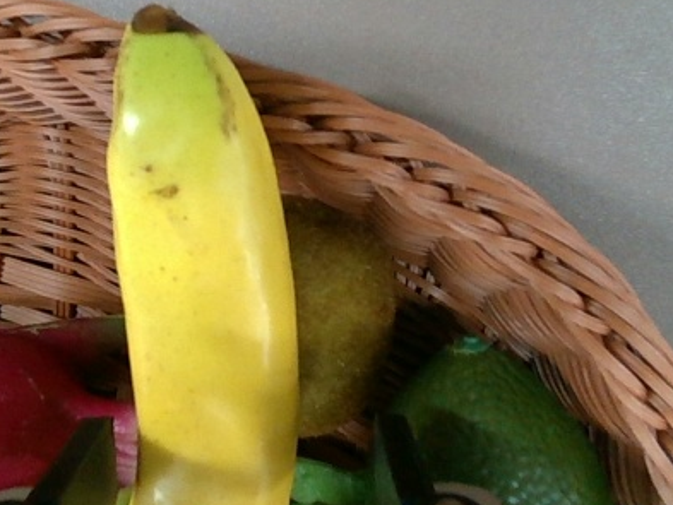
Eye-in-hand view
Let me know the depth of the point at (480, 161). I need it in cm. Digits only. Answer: 15.1
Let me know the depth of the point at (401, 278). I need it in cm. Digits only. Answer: 21.4
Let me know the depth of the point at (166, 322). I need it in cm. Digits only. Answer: 14.2
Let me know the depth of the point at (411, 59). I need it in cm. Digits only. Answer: 20.8
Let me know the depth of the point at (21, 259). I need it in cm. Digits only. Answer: 25.1
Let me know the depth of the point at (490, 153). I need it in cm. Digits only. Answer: 20.9
